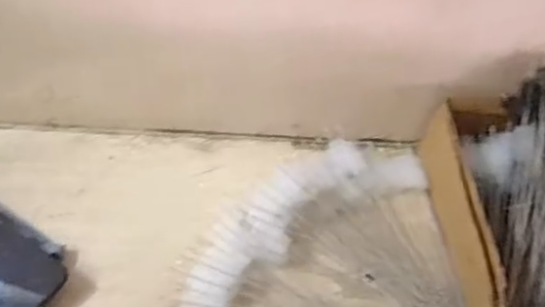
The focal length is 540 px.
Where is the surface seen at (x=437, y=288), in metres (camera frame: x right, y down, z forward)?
(0.166, 0.137, 0.572)

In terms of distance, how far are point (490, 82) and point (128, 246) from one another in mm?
437

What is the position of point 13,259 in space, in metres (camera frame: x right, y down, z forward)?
(-0.259, 0.106, 0.519)

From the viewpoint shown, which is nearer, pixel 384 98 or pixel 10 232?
pixel 10 232

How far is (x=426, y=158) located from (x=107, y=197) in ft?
1.218

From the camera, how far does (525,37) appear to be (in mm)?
581

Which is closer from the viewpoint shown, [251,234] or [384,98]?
[251,234]

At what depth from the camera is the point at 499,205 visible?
58.7 cm

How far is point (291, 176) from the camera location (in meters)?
0.589

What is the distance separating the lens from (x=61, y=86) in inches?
24.15

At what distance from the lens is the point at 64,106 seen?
628mm

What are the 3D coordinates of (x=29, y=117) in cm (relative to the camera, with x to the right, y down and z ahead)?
(-30.1, -4.5, 64.2)

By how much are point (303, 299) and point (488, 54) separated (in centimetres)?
32.7

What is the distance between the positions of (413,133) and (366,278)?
193mm

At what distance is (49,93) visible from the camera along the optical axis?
61.6 centimetres

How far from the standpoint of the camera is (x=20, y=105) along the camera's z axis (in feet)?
2.076

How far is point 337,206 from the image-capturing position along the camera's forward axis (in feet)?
1.944

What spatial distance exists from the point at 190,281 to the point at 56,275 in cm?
13.4

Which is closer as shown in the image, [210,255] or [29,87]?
[210,255]

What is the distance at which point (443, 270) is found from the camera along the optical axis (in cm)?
58.5

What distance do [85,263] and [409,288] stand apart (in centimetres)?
33.3
